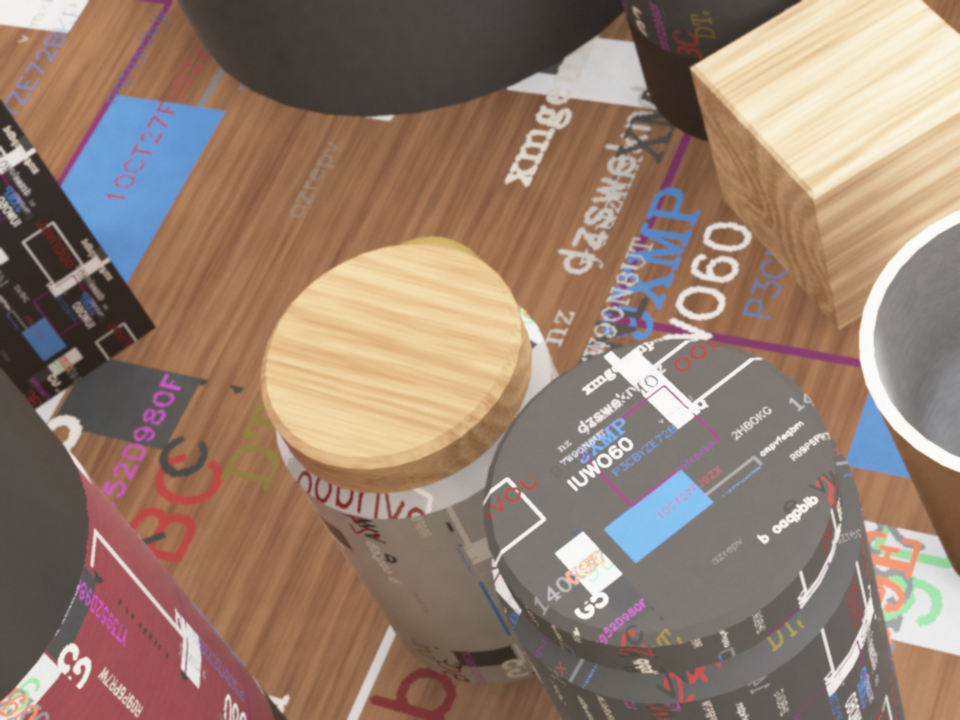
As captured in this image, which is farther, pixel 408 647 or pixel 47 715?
pixel 408 647

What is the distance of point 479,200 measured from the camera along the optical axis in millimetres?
628

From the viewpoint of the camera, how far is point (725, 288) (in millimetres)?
582

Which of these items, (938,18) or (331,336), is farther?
(938,18)

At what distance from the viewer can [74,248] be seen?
0.593 meters

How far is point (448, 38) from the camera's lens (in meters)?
0.630

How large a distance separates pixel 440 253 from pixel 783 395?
11.9 cm

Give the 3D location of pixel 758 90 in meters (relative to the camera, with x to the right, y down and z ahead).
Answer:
(0.078, -0.075, 0.539)

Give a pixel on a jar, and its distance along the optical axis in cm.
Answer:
(409, 437), 43.7 cm

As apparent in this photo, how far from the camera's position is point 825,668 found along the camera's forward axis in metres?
0.377

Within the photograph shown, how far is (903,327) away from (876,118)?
0.252ft

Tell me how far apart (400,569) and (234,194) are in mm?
225

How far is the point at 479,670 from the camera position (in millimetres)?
515

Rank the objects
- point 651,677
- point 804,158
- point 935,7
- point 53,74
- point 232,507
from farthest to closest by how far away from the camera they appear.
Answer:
1. point 53,74
2. point 935,7
3. point 232,507
4. point 804,158
5. point 651,677

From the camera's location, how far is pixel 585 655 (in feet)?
1.198

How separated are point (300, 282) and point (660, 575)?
292 mm

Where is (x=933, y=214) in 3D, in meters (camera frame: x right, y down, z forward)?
(0.128, -0.041, 0.545)

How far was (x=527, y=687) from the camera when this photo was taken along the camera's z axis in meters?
0.524
